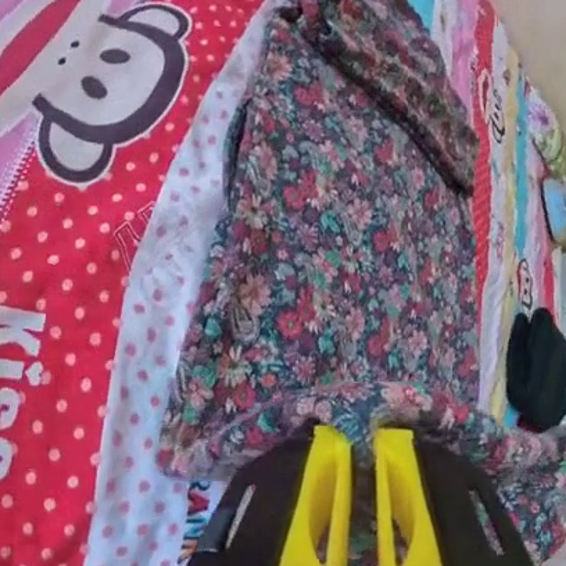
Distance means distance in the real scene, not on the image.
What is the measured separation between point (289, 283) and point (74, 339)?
193 millimetres

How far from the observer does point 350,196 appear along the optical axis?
0.460 meters

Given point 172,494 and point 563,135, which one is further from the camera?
point 563,135

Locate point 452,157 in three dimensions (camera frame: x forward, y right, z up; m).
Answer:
(0.671, 0.284, 0.243)

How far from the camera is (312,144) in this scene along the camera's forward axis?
0.435 metres

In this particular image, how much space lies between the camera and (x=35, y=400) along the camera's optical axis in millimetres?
224

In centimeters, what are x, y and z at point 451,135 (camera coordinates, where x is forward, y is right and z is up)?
(68.9, 28.7, 29.3)

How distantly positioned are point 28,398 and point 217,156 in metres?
0.248

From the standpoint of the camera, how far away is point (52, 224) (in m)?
0.266

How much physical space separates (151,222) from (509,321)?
0.879m

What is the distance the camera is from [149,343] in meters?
0.289

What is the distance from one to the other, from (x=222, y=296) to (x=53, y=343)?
0.431ft

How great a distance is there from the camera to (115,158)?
0.306 m

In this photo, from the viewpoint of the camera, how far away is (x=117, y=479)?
0.777 feet

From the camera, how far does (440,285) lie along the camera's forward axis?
61.1 centimetres

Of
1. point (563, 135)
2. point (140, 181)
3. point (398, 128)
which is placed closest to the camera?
point (140, 181)

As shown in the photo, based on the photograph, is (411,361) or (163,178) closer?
(163,178)

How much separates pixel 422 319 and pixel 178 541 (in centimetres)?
42.4

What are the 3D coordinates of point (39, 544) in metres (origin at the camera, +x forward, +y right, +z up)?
(0.188, -0.166, -0.141)

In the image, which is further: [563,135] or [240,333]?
[563,135]

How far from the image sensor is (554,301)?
123.3 centimetres

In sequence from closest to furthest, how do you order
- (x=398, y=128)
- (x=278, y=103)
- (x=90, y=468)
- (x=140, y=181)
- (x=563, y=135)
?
(x=90, y=468)
(x=140, y=181)
(x=278, y=103)
(x=398, y=128)
(x=563, y=135)

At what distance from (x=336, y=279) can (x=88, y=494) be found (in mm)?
304
